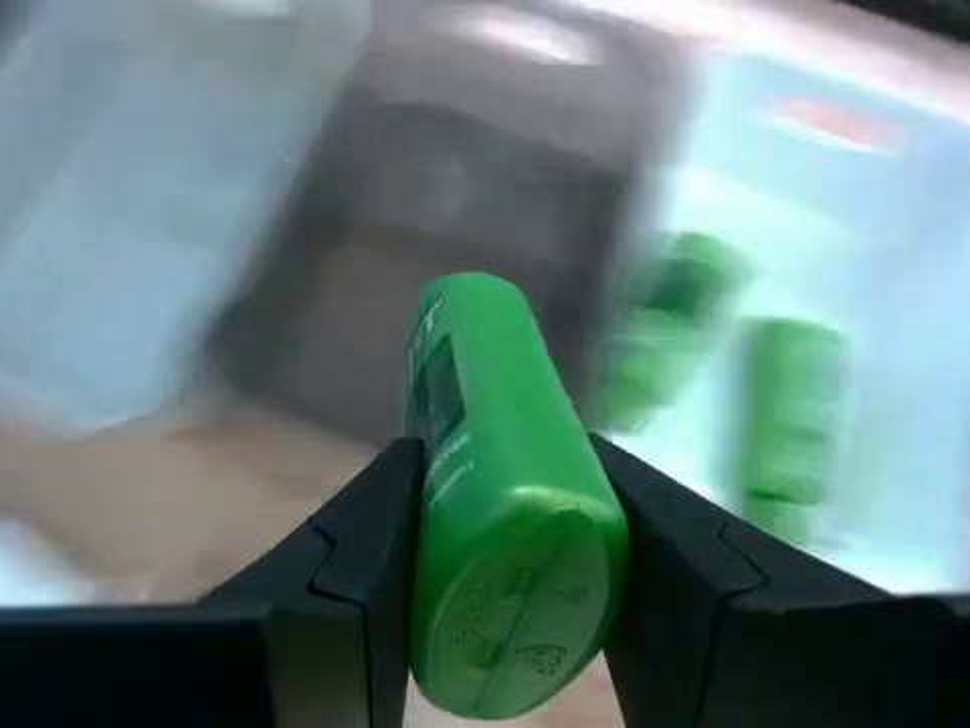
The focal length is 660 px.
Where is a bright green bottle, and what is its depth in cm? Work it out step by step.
Location: (520, 575)
Edges: (424, 497), (612, 494)
Span in pixels = sqrt((612 - 424)**2 + (497 - 494)**2) = 188 px
Real span ~ 2.3 cm
Distance = focal length * real span / span in pixels = 660 * 2.3 / 188 = 8.1 cm
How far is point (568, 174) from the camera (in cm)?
32.3
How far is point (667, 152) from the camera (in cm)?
31.9
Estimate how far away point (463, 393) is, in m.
0.096
